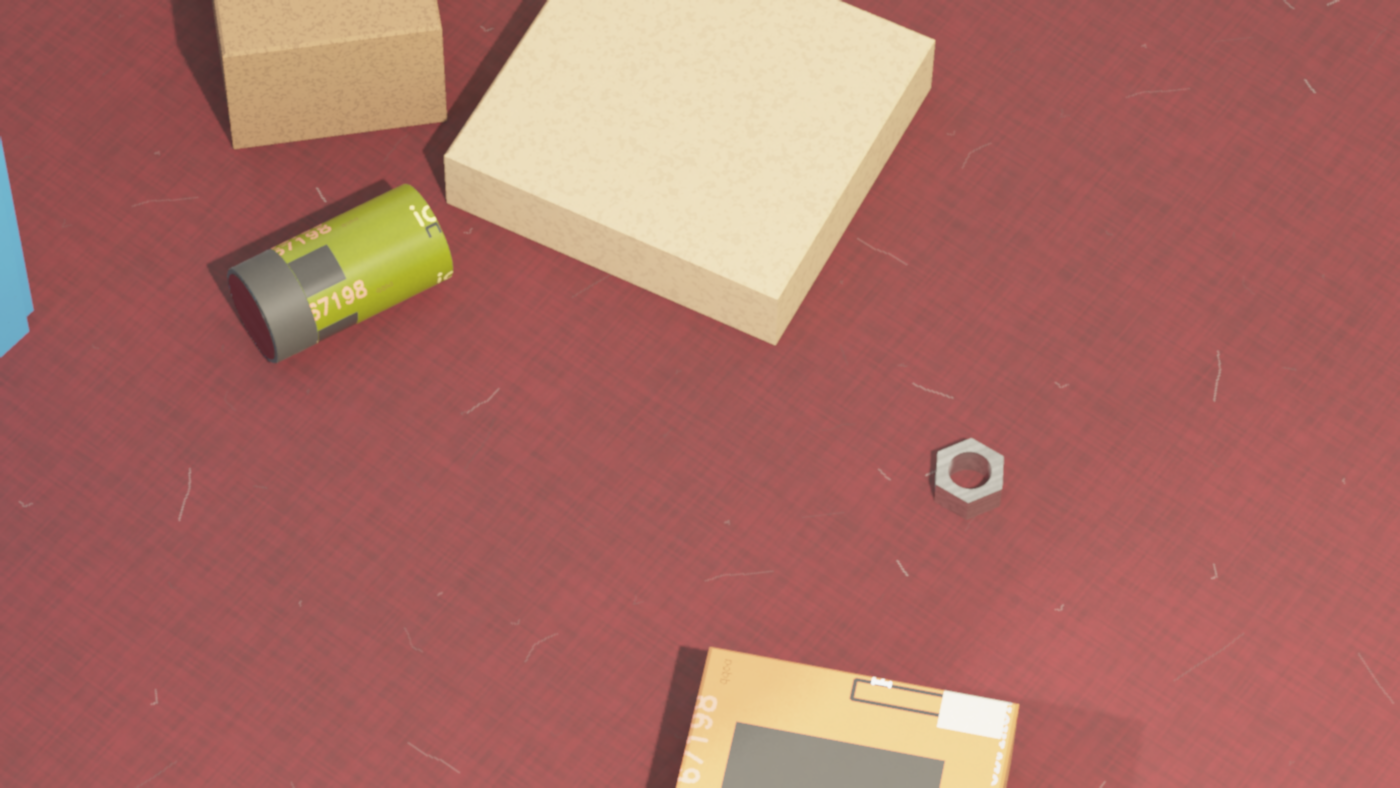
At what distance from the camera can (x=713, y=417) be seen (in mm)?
1175

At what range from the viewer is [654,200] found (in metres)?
1.183

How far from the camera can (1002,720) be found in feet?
3.596

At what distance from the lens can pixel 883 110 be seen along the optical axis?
1.199m

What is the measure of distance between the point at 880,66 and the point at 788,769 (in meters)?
0.207

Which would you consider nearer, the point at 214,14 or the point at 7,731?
the point at 7,731

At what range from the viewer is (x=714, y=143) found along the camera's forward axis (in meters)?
1.193

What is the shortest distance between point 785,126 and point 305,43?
0.122 m

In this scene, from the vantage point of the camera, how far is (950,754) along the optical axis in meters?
1.091

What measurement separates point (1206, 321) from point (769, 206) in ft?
0.372

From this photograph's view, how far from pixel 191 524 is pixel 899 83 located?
21.1 cm

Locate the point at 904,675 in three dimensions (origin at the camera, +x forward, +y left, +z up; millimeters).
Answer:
(1137, -49, -67)

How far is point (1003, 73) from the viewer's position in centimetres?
123.3

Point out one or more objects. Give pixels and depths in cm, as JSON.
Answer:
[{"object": "battery", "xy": [340, 273], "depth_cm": 116.8}, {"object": "box", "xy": [693, 142], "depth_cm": 119.3}]

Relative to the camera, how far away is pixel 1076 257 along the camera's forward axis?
1202mm

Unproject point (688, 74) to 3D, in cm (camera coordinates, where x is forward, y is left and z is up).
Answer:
(120.4, 0.3, 8.1)

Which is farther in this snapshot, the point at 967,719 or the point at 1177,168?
the point at 1177,168
